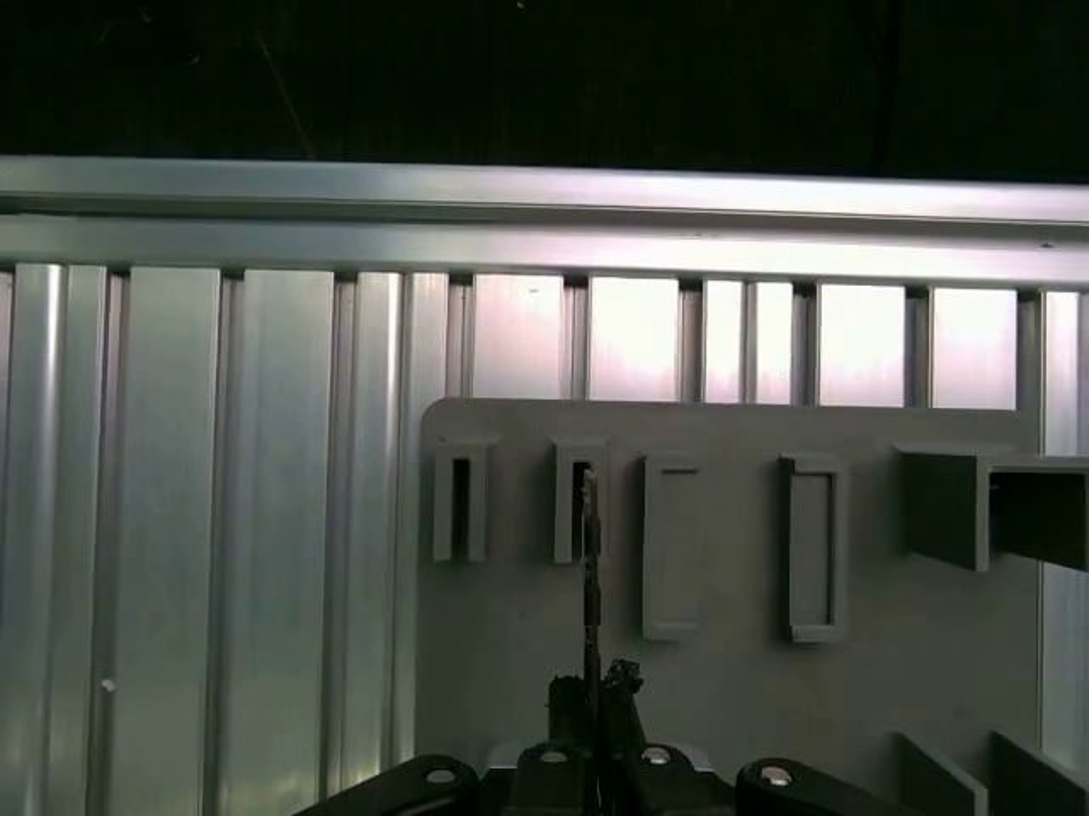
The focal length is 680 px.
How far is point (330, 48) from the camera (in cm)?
102.1
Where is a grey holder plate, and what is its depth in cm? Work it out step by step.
Position in the image: (788, 629)
Edge pixels: (419, 591), (1036, 605)
Size in the image = sqrt((1036 - 419)^2 + (605 - 591)^2) = 617 px
True size: about 20.8 cm
Depth = focal length * true size / size in the image = 680 * 20.8 / 617 = 22.9 cm
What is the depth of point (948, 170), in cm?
103.8
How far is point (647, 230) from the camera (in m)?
0.232
